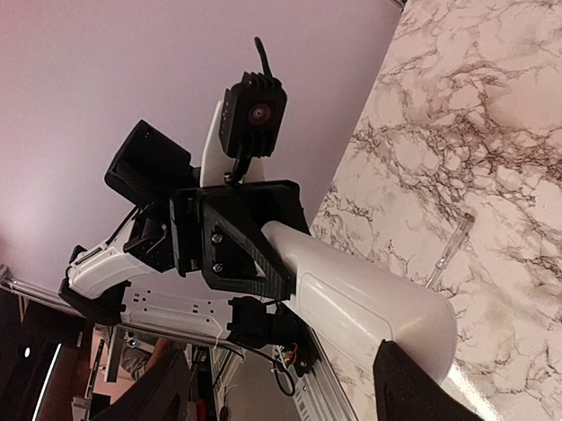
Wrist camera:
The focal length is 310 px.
Query: In this picture, how far from the camera is the point at x=50, y=228? (in mm) Number only.
Result: 601
Query: How far back from the lens is the point at x=180, y=363? (in mm) Number only.
Result: 87
Query: Work out how far the point at x=223, y=328 is from the camera's viewpoint. (in mm) Number only.
Result: 503
